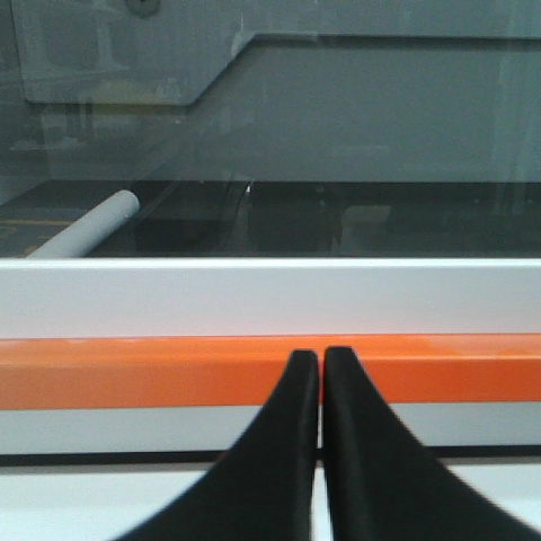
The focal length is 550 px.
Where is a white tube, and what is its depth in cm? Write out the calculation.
Position in the image: (104, 219)
Endpoints: (77, 219), (95, 245)
Span in the image = √((95 − 77)² + (245 − 219)²) = 32 px
Physical span ≈ 3.4 cm
Depth = focal length × physical span ÷ span in the image = 550 × 3.4 ÷ 32 = 58.4 cm
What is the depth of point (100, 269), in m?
0.243
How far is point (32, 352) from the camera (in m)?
0.244
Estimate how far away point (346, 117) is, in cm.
94.3
